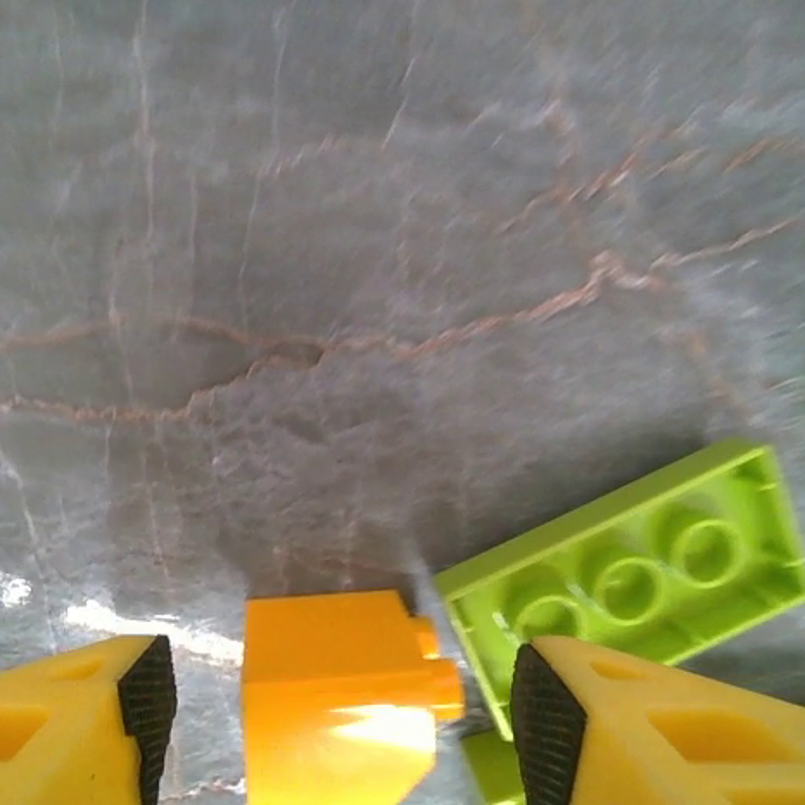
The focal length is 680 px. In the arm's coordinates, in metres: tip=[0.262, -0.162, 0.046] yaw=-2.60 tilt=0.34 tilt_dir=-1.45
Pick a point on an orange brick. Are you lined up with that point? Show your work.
Orange brick: pixel (327, 648)
Where the gripper would land: (332, 624)
Error right in the image ~ 0.000 m
Error up in the image ~ -0.004 m
Image right, in the arm's axes = (cos(yaw), sin(yaw)) = (cos(-2.60), sin(-2.60)) = (-0.857, -0.516)
Image up, in the arm's axes = (-sin(yaw), cos(yaw)) = (0.516, -0.857)
Move = error right * image right + error up * image up = 0.000 * (-0.857, -0.516) + (-0.004) * (0.516, -0.857) = (-0.002, 0.003) m
Target = tip + move = (0.262, -0.162) + (-0.002, 0.003) = (0.260, -0.159) m
Distance to move = sqrt((-0.002)**2 + 0.003**2) = 0.004 m
Lined up (within 0.02 m)? 0.004 < 0.02, so yes
